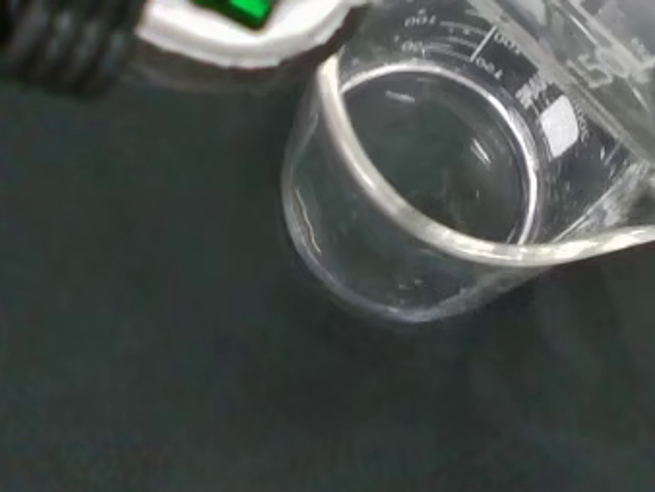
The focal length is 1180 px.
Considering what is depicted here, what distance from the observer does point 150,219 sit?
11.04 inches

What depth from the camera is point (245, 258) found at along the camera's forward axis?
0.926ft

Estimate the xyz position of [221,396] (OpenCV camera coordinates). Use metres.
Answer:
(-0.024, 0.034, 0.277)

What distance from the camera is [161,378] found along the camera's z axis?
0.904 feet

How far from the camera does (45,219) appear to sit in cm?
27.7

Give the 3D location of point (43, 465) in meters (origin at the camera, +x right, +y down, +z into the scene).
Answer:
(-0.061, 0.047, 0.269)

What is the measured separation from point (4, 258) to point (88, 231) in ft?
0.061

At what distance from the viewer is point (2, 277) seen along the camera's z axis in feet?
0.898

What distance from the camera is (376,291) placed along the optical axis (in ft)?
0.937

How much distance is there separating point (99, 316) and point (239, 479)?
4.8cm

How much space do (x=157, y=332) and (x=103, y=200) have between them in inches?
1.30

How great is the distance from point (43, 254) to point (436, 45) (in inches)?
4.24

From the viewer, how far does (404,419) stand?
28.2cm

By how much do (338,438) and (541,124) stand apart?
0.307 feet

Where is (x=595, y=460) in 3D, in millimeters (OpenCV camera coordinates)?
(65, 52, 287)

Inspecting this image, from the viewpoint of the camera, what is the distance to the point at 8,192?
0.277 meters

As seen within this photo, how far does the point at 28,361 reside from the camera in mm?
272
